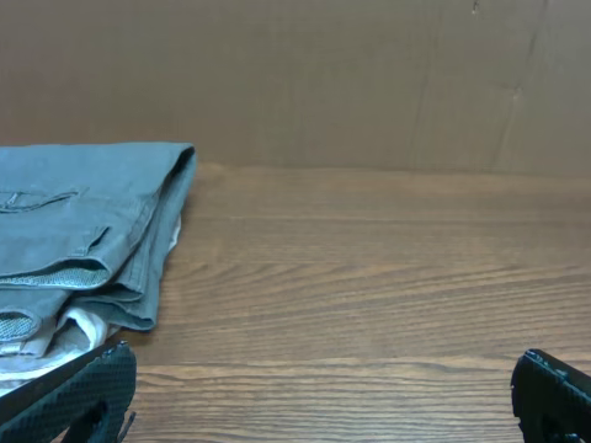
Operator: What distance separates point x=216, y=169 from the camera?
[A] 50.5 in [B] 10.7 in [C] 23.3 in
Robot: C
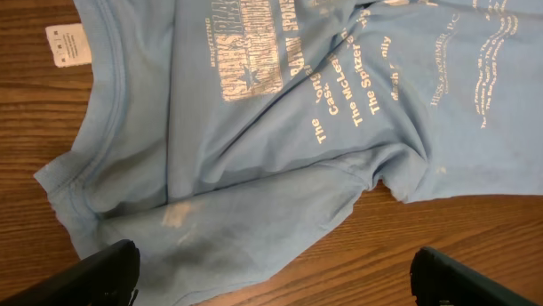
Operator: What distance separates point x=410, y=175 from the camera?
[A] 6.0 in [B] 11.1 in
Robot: B
